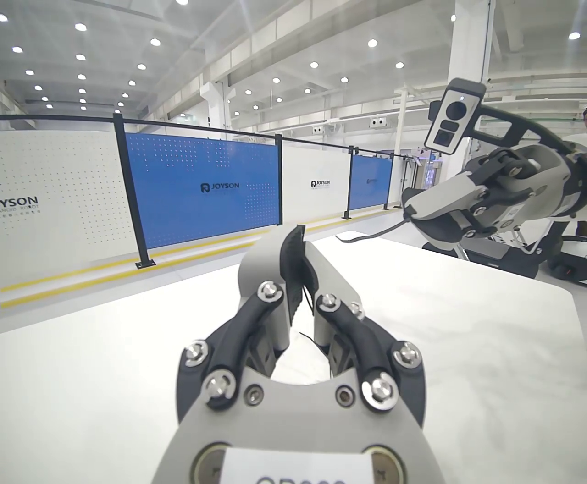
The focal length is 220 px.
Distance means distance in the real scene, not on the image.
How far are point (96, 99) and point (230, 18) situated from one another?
4.324 m

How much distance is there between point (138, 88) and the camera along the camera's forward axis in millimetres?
5422

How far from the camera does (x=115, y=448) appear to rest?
16.6 cm

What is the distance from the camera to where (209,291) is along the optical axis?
1.329 feet

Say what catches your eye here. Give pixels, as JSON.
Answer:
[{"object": "thin black strand", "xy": [306, 337]}]

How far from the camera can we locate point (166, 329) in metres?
0.306

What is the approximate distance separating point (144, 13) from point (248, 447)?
586.6 centimetres

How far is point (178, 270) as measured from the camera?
175.1 centimetres

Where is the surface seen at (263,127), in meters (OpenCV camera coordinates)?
(-0.961, -3.214, 6.075)

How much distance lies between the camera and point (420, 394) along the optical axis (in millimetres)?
61

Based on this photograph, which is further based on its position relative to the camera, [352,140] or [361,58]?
[352,140]

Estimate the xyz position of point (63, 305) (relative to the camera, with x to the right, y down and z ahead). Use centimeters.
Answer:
(-143.0, 39.0, 124.2)

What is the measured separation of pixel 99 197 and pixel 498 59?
6.658 metres

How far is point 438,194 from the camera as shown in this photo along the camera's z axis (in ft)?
0.519

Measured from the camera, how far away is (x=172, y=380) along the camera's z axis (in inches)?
9.08

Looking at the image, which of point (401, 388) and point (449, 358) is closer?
point (401, 388)

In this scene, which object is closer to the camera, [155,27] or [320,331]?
[320,331]

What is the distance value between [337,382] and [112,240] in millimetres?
2019
